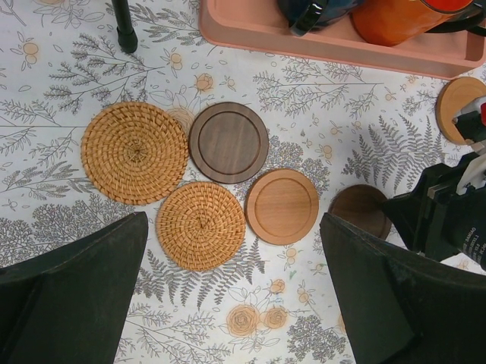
If I nudge the navy blue cup horizontally to decrease its separation from the gripper, does it move left or right?
Answer:
left
Which half, bottom or top, does the tan coaster near [134, 145] occupy after the frame is given a three-quarter turn anticlockwise?
Answer:
top
